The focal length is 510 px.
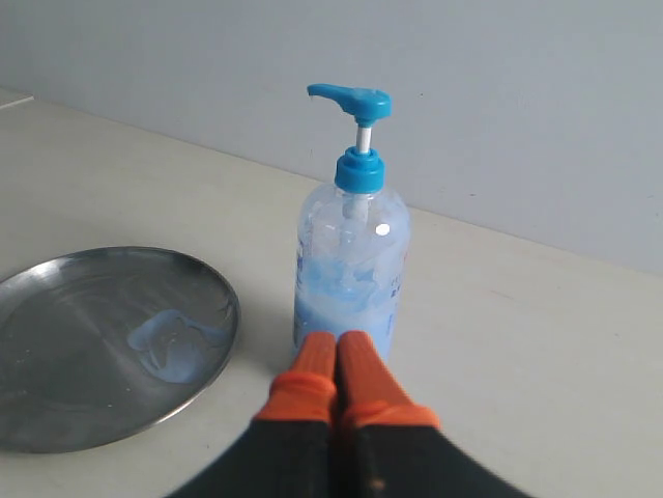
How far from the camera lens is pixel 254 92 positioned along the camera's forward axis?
776mm

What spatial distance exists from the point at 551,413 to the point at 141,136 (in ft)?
2.487

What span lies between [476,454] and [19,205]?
62.8 centimetres

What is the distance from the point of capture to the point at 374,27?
2.122 feet

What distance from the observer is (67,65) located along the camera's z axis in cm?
92.6

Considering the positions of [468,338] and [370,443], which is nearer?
[370,443]

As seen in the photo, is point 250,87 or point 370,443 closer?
point 370,443

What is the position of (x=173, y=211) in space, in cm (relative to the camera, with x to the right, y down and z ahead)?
(-21.3, -2.5, 69.8)

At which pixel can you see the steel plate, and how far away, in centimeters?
(62, 405), 42.9 centimeters

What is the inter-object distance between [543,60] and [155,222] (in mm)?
510

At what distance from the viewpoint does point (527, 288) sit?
0.604m

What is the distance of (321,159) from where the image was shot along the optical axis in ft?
2.562

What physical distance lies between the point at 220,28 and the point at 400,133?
0.305 metres

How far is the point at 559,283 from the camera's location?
616 millimetres

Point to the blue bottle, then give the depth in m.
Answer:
[351, 260], 0.367 m

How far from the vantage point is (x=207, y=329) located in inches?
19.97

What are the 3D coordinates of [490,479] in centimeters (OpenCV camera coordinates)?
(2.0, 3.1, 6.4)

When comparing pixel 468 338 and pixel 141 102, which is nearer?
pixel 468 338

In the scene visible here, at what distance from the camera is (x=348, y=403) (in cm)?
9.2
